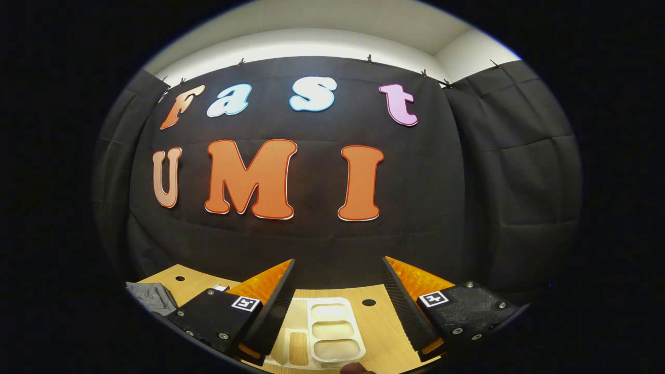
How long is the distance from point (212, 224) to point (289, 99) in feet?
2.069

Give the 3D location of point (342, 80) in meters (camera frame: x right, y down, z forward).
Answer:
(0.033, -0.556, 0.583)

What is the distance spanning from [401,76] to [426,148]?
483mm

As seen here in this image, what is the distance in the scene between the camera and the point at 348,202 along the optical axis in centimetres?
57.5

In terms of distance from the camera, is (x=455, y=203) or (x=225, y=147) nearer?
(x=225, y=147)

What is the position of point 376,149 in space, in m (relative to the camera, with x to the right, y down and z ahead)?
(0.155, -0.175, 0.589)

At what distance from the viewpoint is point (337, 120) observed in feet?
1.871

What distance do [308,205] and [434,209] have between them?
1.722 ft

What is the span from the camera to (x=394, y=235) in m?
0.607

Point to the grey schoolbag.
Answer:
(153, 297)

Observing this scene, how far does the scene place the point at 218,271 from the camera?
1.772 feet

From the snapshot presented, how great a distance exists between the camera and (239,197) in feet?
1.691

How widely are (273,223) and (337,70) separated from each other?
795 millimetres

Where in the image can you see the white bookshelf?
(332,327)

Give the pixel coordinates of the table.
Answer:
(384, 322)

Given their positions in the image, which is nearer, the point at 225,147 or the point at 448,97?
the point at 225,147

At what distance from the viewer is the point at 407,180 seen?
0.611 metres

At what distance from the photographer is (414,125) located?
62.5 centimetres

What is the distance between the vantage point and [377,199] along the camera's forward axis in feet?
1.941
